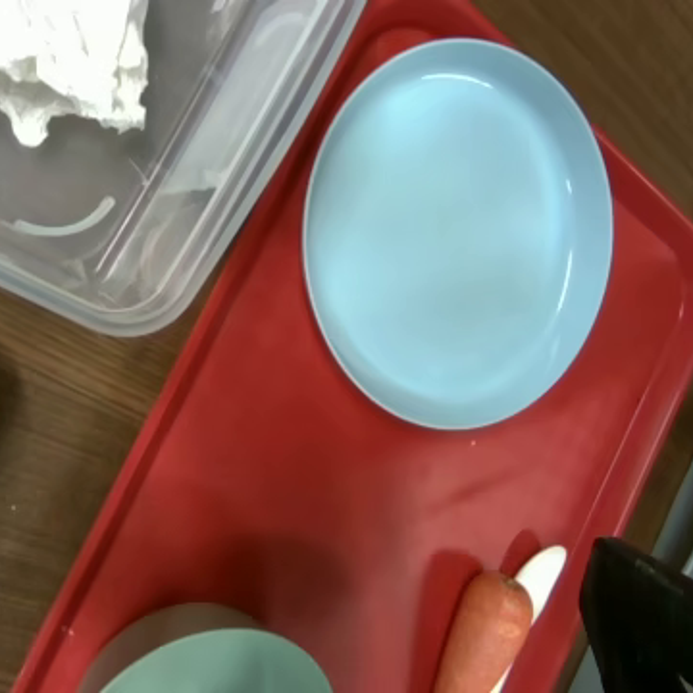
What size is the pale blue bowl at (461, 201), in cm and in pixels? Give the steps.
Actual size ≈ 18.8 cm
Edges: (458, 41), (458, 428)
Apparent size = 428 - 41 = 387 px
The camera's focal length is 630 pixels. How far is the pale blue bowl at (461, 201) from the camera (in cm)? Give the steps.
Depth = focal length * actual size / apparent size = 630 * 18.8 / 387 = 30.6 cm
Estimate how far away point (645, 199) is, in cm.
36.1
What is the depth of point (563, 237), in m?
0.342
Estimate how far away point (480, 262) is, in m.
0.326
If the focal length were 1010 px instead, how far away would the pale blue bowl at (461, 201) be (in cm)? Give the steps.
Depth = focal length * actual size / apparent size = 1010 * 18.8 / 387 = 49.1 cm
